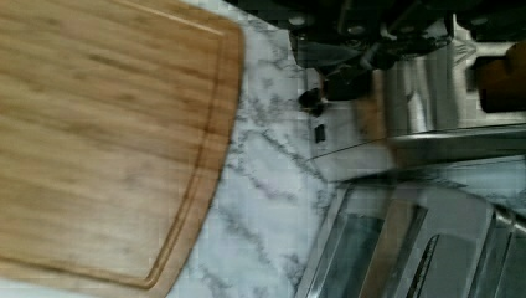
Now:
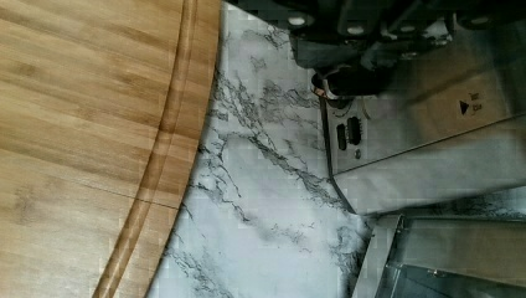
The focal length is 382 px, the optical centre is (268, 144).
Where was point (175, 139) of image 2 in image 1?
[214, 137]
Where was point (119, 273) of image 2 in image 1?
[184, 218]
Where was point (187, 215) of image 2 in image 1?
[222, 183]
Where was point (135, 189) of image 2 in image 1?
[192, 168]
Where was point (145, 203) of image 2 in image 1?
[198, 176]
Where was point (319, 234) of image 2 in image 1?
[305, 194]
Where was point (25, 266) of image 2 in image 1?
[134, 211]
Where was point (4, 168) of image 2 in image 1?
[119, 157]
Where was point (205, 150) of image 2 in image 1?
[232, 142]
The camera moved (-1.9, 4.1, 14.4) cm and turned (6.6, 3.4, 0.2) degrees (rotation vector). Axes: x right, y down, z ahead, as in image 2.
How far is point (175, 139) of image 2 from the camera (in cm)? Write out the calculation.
In image 1: (214, 137)
Lens distortion: small
Corrected for the turn = (214, 137) rotated by (-6.6, -3.4, -0.2) degrees = (190, 182)
Disparity in y = 182 - 139 = 43 px
Pixels from centre = 182 - 144 = 38 px
Depth = (focal length × move down - pixels from centre × move ahead) / disparity = (382 × 4.1 - 38 × 14.4) / 43 = (1566.2 - 547.2) / 43 = 1019 / 43 = 23.7 cm
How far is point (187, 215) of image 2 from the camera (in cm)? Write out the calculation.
In image 1: (222, 183)
Lens distortion: small
Corrected for the turn = (222, 183) rotated by (-6.6, -3.4, -0.2) degrees = (198, 229)
Disparity in y = 229 - 215 = 14 px
Pixels from centre = 229 - 144 = 85 px
Depth = (focal length × move down - pixels from centre × move ahead) / disparity = (382 × 4.1 - 85 × 14.4) / 14 = (1566.2 - 1224) / 14 = 342.2 / 14 = 24.4 cm
